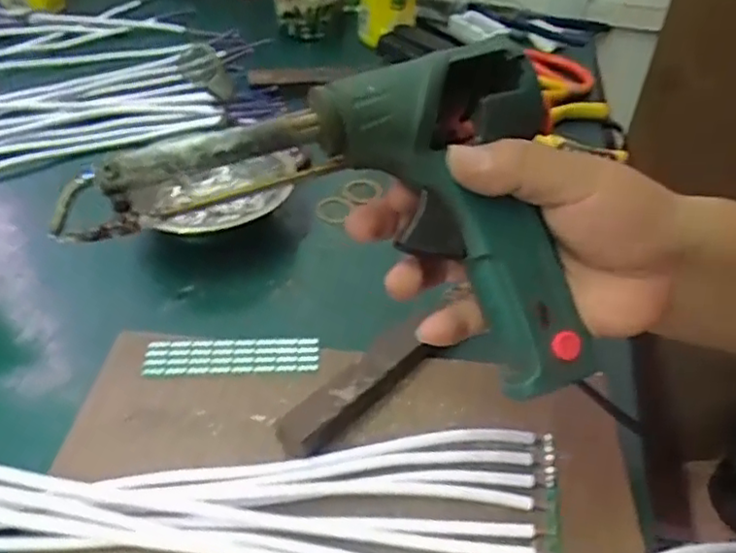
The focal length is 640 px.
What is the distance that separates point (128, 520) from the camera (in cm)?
29.5

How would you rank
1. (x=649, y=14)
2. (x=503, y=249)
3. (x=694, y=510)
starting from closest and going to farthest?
(x=503, y=249), (x=649, y=14), (x=694, y=510)

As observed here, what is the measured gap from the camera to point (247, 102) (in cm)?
58.8

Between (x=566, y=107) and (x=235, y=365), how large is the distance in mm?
383

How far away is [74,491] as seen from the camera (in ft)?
0.991

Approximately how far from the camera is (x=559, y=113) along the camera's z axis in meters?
0.577

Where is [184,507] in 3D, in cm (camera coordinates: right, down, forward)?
(-8.8, 11.1, 30.5)

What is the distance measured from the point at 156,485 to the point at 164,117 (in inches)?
13.98

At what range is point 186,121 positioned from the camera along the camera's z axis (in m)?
0.564

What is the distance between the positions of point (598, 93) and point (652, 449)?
2.426 ft

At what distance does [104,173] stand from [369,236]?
4.23 inches

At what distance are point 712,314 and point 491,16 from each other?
0.479 m

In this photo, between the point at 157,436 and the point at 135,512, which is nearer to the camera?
the point at 135,512

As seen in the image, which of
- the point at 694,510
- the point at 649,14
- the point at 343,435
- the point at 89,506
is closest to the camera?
the point at 89,506

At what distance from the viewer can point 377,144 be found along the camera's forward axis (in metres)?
0.246

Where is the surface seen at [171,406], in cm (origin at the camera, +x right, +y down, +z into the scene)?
(-11.1, 7.3, 36.1)

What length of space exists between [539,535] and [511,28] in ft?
1.704

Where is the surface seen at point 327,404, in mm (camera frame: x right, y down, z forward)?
(-22, 69, 343)

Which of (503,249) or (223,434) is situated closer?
(503,249)

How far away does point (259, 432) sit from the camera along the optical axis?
348 mm

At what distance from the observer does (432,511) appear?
31.7 cm

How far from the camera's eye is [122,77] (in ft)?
1.969

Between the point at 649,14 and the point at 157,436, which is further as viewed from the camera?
the point at 649,14
